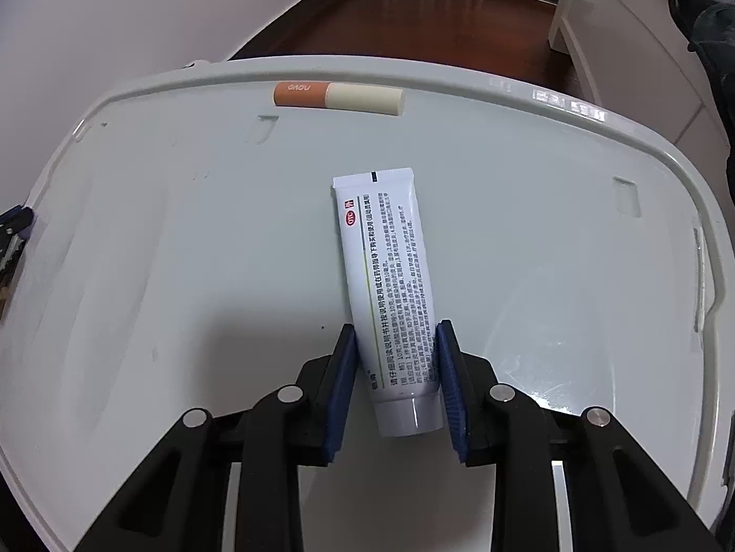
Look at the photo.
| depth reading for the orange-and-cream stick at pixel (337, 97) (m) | 0.174 |
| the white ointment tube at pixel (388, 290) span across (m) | 0.031 |
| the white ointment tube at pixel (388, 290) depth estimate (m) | 0.121 |
